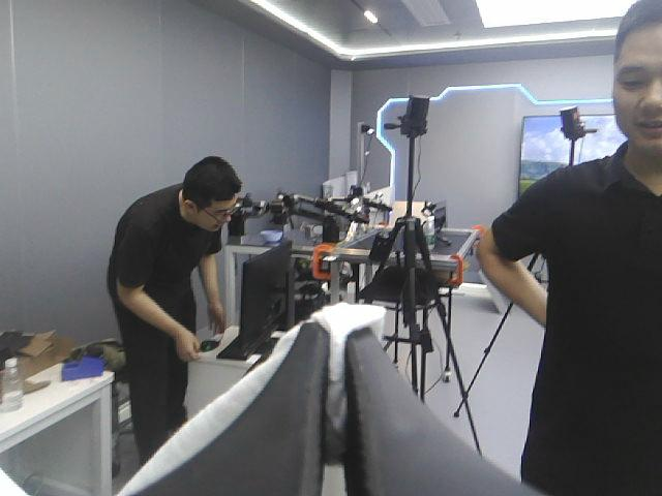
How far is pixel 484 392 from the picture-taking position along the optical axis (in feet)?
10.815

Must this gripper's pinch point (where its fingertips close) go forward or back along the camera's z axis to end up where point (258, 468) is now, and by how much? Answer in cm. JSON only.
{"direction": "back", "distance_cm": 5.8}

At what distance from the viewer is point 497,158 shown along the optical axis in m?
5.305

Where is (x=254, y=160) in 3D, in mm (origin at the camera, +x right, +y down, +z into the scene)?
(-652, -554, 4456)

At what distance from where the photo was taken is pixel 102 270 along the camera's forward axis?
2.952 m

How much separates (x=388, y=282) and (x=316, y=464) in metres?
2.630

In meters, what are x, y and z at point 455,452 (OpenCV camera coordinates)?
(0.017, 0.031, 0.070)

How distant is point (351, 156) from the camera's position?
19.398ft

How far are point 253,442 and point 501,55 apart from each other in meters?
5.781

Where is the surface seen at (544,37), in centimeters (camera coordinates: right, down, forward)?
(206.1, -179.0, 494.7)

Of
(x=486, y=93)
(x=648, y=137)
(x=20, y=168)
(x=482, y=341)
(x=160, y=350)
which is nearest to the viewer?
(x=648, y=137)

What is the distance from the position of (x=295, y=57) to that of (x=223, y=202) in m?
3.615

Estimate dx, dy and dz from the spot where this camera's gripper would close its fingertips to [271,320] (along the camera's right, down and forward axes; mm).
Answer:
(-276, 427, 2294)

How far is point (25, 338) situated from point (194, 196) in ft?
3.552

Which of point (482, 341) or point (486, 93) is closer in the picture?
point (482, 341)

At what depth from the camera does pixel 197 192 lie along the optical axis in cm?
175.3

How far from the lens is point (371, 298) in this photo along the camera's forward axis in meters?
2.670

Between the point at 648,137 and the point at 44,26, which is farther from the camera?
the point at 44,26

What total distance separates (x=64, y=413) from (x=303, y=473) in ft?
7.198

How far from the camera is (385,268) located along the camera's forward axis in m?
2.645

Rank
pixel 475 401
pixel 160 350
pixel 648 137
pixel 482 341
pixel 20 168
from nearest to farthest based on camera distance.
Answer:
pixel 648 137 < pixel 160 350 < pixel 20 168 < pixel 475 401 < pixel 482 341

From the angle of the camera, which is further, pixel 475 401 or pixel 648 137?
pixel 475 401

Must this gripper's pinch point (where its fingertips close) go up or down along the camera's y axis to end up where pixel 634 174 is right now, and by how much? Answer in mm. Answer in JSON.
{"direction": "up", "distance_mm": 109}

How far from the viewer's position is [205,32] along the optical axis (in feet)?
12.228

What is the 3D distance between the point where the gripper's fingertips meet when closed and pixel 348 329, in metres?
0.013

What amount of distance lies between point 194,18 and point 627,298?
3517mm

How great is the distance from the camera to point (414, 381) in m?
2.123
